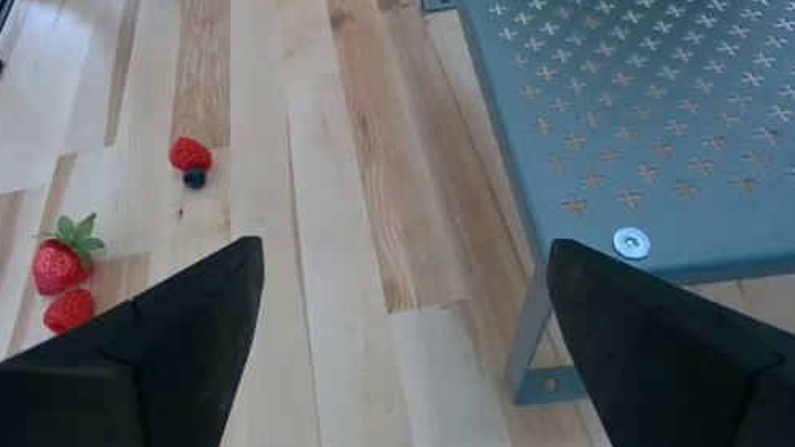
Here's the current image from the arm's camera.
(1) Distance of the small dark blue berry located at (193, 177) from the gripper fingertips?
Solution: ~27.2 centimetres
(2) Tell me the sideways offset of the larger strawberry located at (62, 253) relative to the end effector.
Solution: left by 18.7 centimetres
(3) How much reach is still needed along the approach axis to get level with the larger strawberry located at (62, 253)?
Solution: ~17.2 centimetres
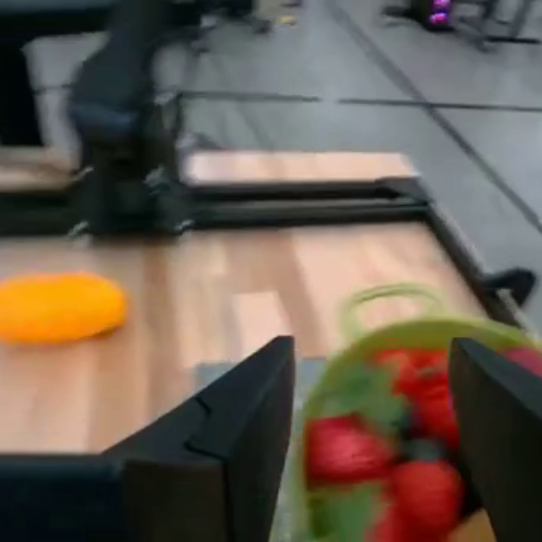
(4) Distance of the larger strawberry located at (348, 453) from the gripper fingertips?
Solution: ~7.3 centimetres
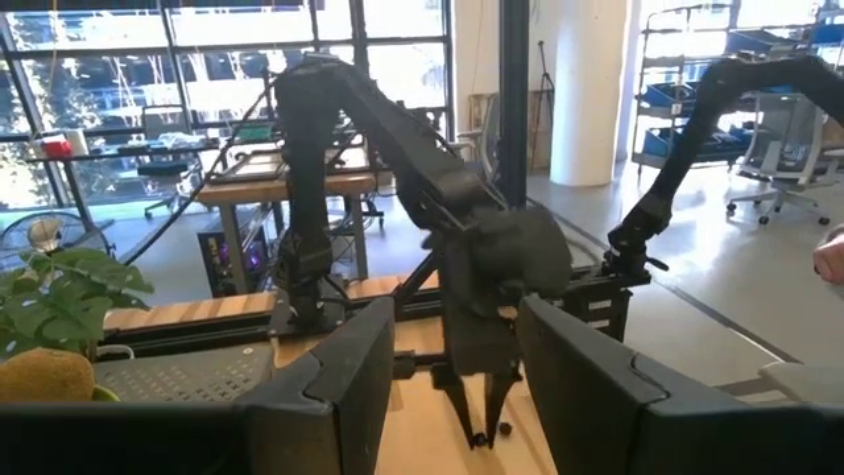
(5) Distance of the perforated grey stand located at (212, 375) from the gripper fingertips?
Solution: ~38.3 centimetres
